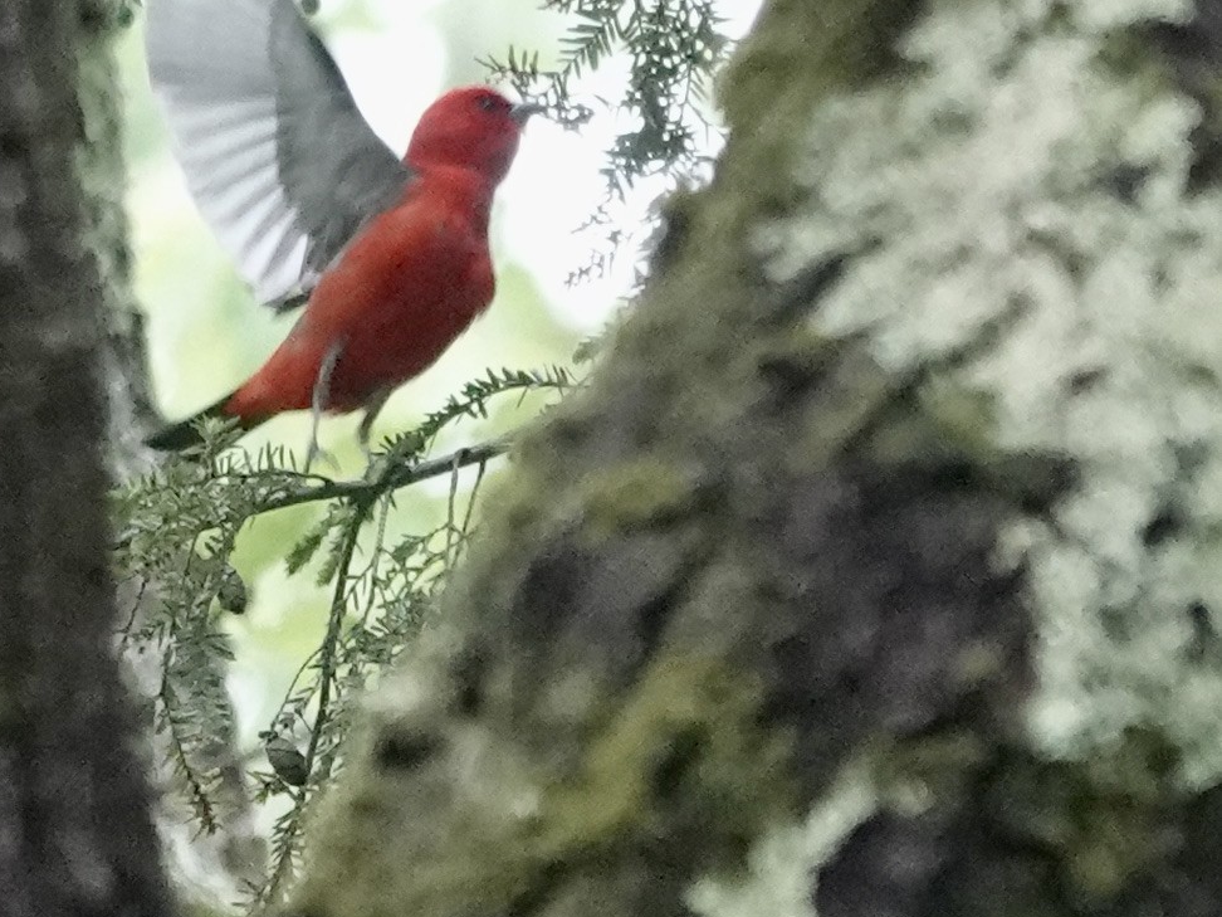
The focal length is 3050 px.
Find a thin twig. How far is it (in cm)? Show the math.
Position in the image: (387, 478)
Endpoints: (253, 512), (509, 443)
Size in pixels = sqrt((509 - 253)^2 + (512 - 443)^2) = 265 px
Real size: about 5.4 cm
Distance from the camera = focal length * real size / size in pixels = 3050 * 5.4 / 265 = 62.2 cm
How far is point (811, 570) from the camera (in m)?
0.420
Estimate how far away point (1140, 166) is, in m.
0.431
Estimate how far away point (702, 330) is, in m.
0.442
